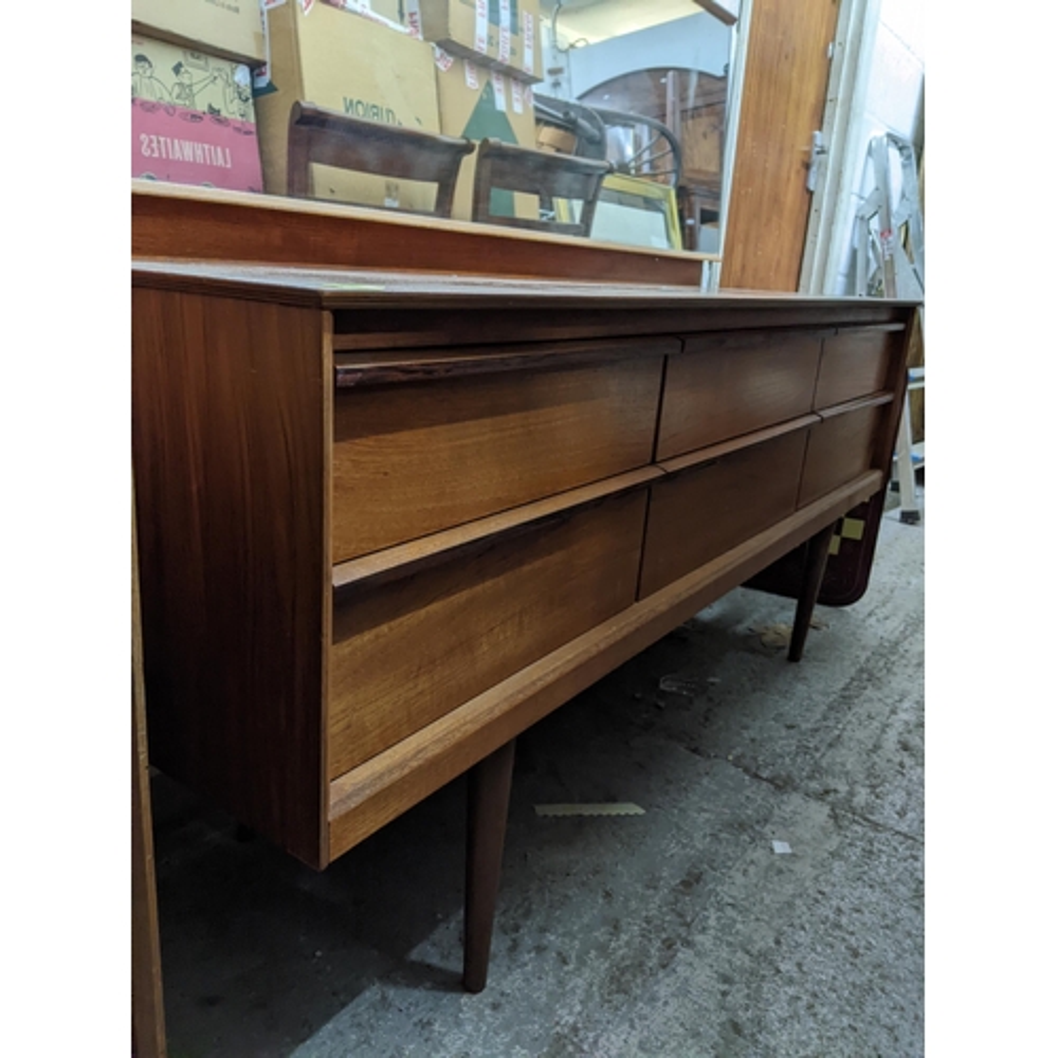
Pixel (447, 534) further away than pixel (530, 650)?
nope
The drawer front near (481, 445): less than 500 millimeters from camera?
nope
How far would I have to move to get from the drawer front near (481, 445) to pixel (447, 534) in a straight line? Roughly is fine. Answer in a sentence.
My estimate is 94 millimeters.
How far does the camera sit from pixel (525, 491)? Roughly is fine. Answer in a sentence.
It's 1178 millimeters away.
i need the depth for pixel (481, 523)
Roughly is fine. Tell me briefly.
Estimated at 1119 millimeters.
